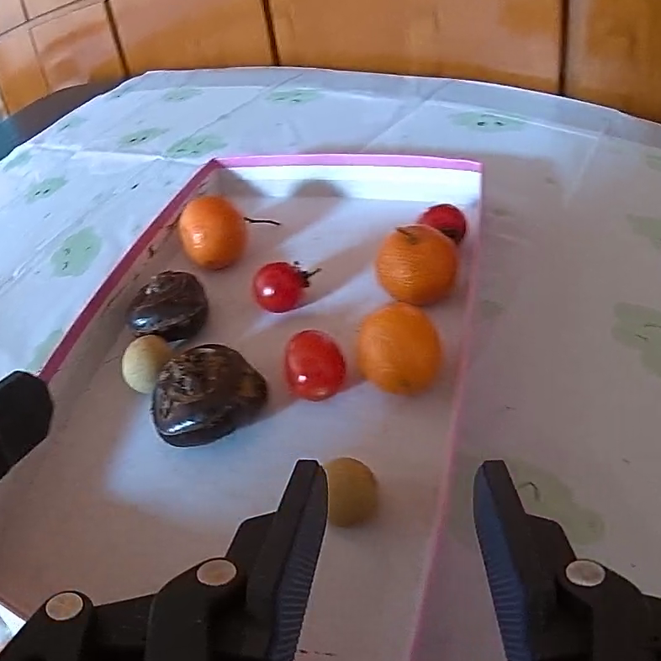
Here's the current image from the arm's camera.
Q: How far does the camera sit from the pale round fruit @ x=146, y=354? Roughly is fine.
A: The camera depth at the pale round fruit @ x=146, y=354 is 214 mm.
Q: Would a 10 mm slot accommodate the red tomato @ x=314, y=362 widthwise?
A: No.
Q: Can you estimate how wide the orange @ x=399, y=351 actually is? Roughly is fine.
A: The real-world width of the orange @ x=399, y=351 is close to 34 mm.
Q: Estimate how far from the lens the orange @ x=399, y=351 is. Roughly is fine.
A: From where the picture was taken, the orange @ x=399, y=351 is about 202 mm away.
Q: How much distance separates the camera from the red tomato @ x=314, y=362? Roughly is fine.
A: From where the picture was taken, the red tomato @ x=314, y=362 is about 207 mm away.
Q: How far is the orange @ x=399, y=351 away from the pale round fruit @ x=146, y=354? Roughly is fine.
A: distance from the orange @ x=399, y=351 to the pale round fruit @ x=146, y=354 is roughly 115 mm
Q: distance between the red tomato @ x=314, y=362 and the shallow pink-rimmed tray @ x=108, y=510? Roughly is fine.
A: As the crow flies, the red tomato @ x=314, y=362 to the shallow pink-rimmed tray @ x=108, y=510 is 111 mm.
